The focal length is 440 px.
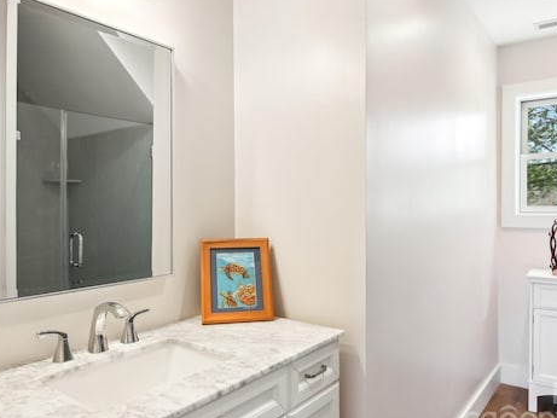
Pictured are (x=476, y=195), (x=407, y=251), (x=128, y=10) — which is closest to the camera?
(x=128, y=10)

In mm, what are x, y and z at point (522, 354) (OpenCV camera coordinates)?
(1779, 1059, 3188)

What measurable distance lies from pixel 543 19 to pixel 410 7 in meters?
1.51

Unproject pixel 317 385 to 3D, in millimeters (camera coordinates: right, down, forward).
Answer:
(127, 574, 1444)

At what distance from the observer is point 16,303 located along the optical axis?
127 centimetres

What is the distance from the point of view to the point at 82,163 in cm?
141

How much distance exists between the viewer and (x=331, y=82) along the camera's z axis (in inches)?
63.9

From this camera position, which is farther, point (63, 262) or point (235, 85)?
point (235, 85)

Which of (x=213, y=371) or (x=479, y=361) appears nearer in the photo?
(x=213, y=371)

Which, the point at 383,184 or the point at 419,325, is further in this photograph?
the point at 419,325

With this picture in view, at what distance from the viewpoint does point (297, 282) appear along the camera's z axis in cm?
176

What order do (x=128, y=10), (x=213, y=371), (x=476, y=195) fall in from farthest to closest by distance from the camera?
(x=476, y=195)
(x=128, y=10)
(x=213, y=371)

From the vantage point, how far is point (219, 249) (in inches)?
69.4

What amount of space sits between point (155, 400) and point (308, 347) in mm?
534

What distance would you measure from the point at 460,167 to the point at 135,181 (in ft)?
5.85

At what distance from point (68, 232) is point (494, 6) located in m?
2.64

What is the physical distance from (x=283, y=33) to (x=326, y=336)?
47.1 inches

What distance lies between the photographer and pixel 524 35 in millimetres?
3008

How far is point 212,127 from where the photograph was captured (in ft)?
6.09

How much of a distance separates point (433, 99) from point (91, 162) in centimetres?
156

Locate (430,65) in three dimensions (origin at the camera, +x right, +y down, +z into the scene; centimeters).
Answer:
(74, -69, 208)

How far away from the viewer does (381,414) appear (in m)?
1.67

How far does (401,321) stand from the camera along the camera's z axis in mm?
1802
